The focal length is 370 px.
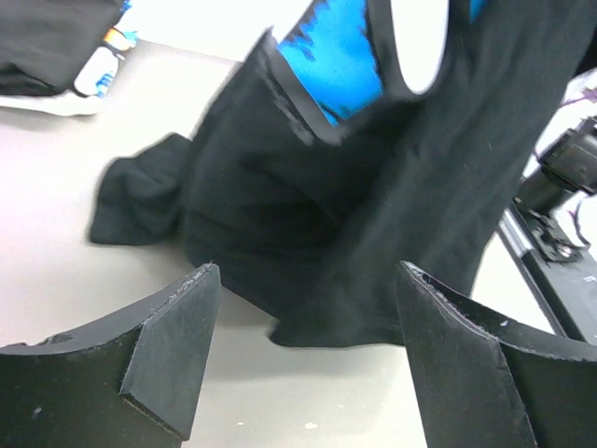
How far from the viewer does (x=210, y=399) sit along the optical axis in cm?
25.5

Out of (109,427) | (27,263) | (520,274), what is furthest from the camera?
(520,274)

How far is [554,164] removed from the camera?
1.509 feet

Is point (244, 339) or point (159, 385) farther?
point (244, 339)

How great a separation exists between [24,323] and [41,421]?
0.815ft

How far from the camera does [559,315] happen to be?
42.1 centimetres

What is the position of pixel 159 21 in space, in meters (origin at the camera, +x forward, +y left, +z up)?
(0.541, 0.215, 0.305)

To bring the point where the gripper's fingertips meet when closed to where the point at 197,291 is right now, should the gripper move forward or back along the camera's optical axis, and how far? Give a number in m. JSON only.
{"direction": "back", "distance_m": 0.027}

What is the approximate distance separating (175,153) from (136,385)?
341 mm

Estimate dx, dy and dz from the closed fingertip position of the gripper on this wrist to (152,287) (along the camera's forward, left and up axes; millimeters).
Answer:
(145, 123, -31)

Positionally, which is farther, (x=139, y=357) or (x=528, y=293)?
(x=528, y=293)

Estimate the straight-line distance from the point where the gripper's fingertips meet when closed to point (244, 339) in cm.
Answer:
16.6

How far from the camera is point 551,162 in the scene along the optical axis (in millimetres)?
463

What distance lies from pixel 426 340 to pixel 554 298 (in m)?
0.420

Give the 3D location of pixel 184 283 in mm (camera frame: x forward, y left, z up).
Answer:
(119, 39, -19)

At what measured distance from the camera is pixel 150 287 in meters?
0.293

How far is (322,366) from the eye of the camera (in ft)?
0.973

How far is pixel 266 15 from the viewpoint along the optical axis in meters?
0.557

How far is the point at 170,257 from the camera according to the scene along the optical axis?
1.039ft

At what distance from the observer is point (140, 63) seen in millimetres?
481

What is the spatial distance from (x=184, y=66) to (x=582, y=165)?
0.535m

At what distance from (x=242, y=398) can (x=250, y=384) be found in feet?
0.037

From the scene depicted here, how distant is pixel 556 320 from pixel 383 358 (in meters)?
0.245

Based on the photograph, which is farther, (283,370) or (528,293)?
(528,293)

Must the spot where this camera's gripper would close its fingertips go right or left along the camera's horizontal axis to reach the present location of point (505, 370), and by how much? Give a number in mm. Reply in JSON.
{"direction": "right", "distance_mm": 36}

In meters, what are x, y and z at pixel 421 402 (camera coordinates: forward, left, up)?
(0.115, -0.038, -0.057)

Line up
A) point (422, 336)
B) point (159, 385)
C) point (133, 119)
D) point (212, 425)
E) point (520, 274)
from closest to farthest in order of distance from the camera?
point (159, 385), point (422, 336), point (212, 425), point (133, 119), point (520, 274)
